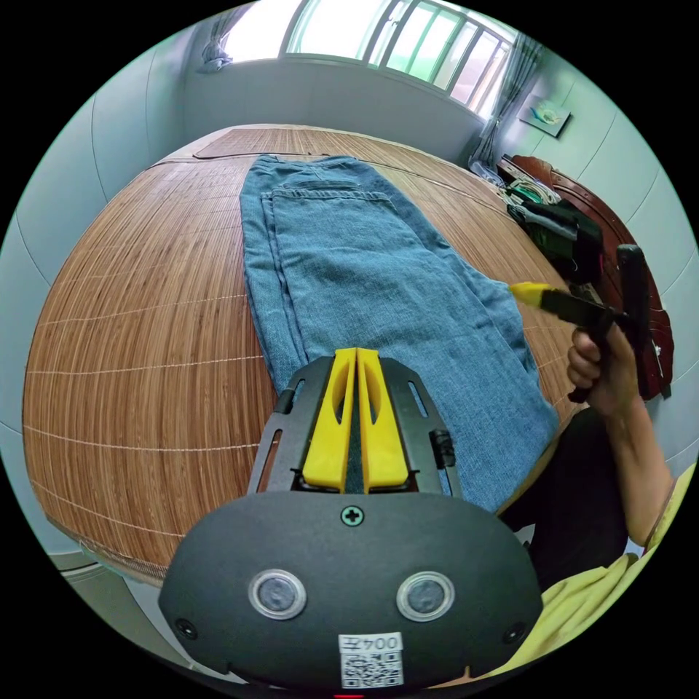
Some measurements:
Input: Is the point at 317,331 nearer to the camera than the point at 448,315, or the other way round? Tell me briefly.
Output: The point at 317,331 is closer.
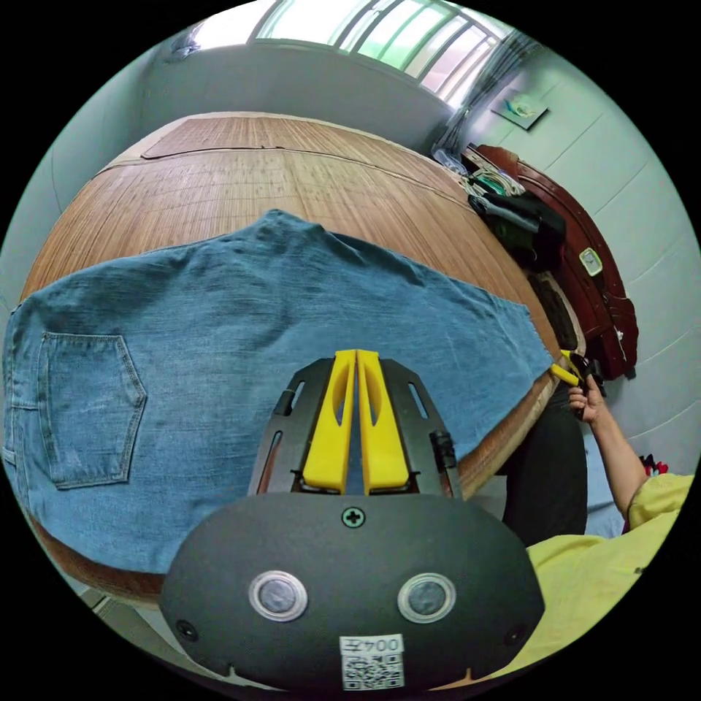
Input: Is the point at 483,348 nearer to the camera than the point at 225,263, or the other way round? Tell me briefly.
Output: The point at 225,263 is closer.
